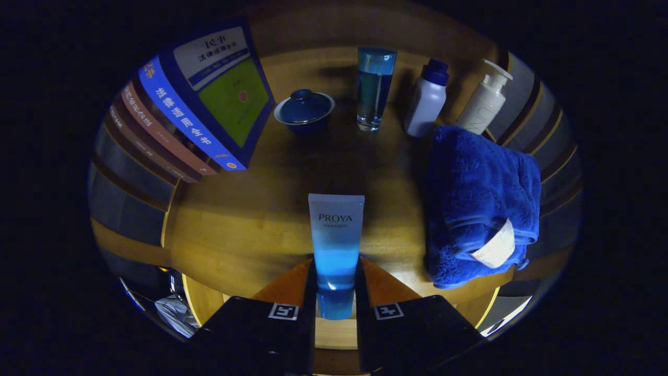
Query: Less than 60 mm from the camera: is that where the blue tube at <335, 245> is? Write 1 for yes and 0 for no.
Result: 0
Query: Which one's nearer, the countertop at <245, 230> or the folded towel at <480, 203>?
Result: The folded towel
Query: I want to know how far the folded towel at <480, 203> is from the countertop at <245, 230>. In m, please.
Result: 0.231 m
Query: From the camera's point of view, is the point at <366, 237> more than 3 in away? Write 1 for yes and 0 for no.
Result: 1
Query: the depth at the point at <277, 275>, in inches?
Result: 6.1 in
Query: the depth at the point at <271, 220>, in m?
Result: 0.179 m
